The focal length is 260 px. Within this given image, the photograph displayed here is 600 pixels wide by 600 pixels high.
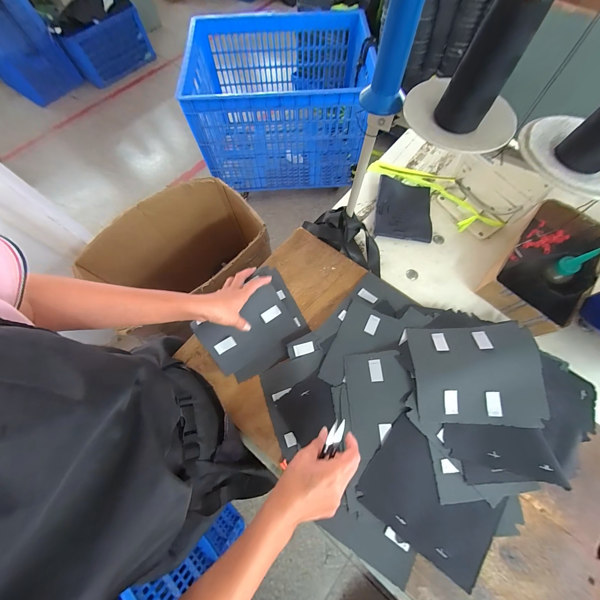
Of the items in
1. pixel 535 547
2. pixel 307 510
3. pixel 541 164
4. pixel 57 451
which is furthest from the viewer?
pixel 535 547

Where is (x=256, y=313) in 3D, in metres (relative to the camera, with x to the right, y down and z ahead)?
(-0.085, 0.026, 0.496)

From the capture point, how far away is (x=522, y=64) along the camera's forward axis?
1.13 meters

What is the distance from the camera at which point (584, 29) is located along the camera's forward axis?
98.5cm

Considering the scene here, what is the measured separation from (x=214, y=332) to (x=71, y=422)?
1.035 ft

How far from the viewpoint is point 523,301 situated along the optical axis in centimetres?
46.2

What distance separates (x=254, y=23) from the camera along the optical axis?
4.547 ft

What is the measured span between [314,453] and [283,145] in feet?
4.87

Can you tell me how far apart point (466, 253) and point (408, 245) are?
5.02 inches

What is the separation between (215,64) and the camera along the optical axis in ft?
5.66

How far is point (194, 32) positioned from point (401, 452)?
192.8cm

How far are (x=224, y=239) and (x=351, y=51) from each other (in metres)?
1.24

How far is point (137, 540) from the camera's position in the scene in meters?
0.19

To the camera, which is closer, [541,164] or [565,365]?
[541,164]

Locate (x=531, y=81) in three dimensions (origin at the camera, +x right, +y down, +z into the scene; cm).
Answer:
(104.3, -98.4, 115.0)

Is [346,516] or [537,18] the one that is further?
[346,516]

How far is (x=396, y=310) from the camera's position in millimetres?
505

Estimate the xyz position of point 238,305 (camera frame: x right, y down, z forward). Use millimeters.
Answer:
(-103, 9, 429)

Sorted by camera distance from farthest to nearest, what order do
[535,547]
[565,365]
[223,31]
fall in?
[223,31]
[565,365]
[535,547]

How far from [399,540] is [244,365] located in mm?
358

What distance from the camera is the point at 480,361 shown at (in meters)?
0.43

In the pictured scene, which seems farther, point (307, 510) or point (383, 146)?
point (383, 146)

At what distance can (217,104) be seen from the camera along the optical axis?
1.11m
